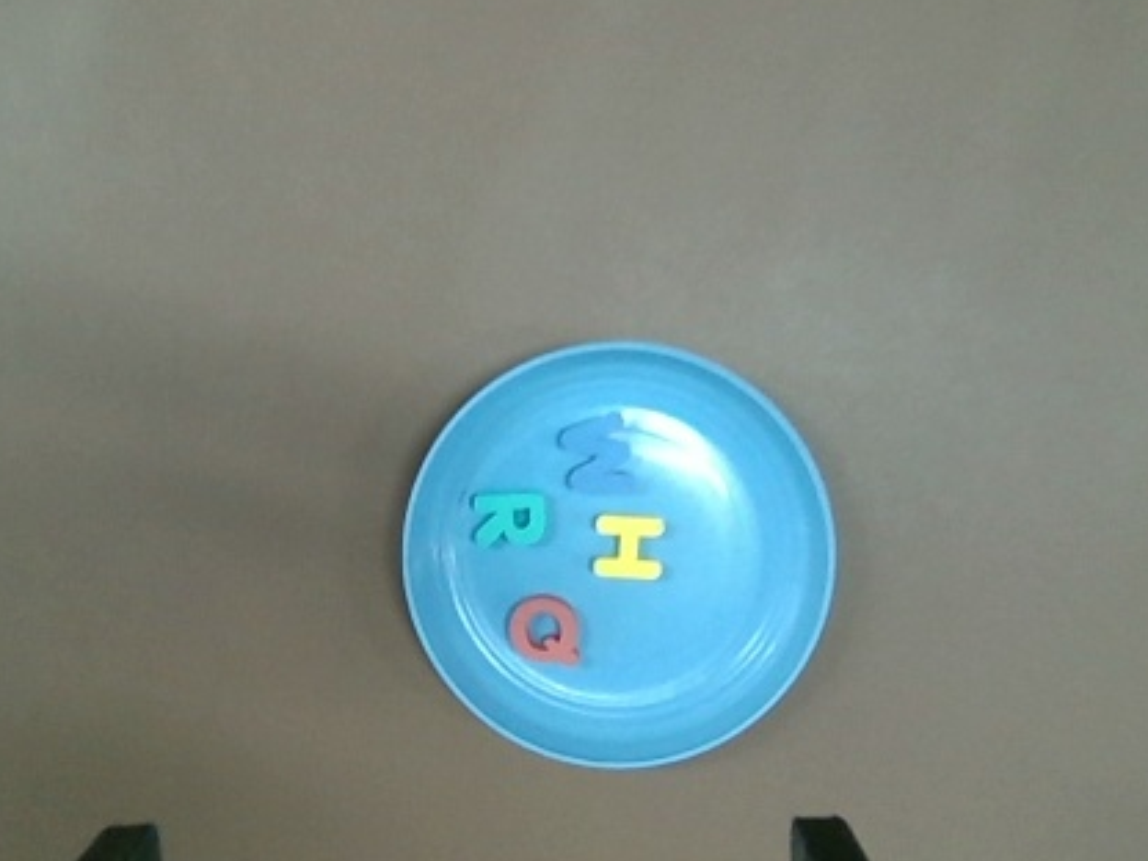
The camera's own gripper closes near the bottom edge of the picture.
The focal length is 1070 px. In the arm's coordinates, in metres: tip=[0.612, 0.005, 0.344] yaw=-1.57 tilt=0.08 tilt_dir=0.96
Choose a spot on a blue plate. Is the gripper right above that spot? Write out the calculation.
Blue plate: at (619, 536)
Where the gripper would land: (570, 522)
Error right in the picture ≈ 0.023 m
Error up in the picture ≈ -0.007 m
Picture right, in the arm's axes = (cos(yaw), sin(yaw)) = (cos(-1.57), sin(-1.57)) = (0.001, -1.000)
Picture up, in the arm's axes = (-sin(yaw), cos(yaw)) = (1.000, 0.001)
Move = error right * picture right + error up * picture up = 0.023 * (0.001, -1.000) + (-0.007) * (1.000, 0.001) = (-0.007, -0.023) m
Goal = tip + move = (0.612, 0.005) + (-0.007, -0.023) = (0.605, -0.018) m
Length of the move = sqrt((-0.007)^2 + (-0.023)^2) = 0.024 m
Lined up (within 0.02 m)? 0.024 >= 0.02, so no
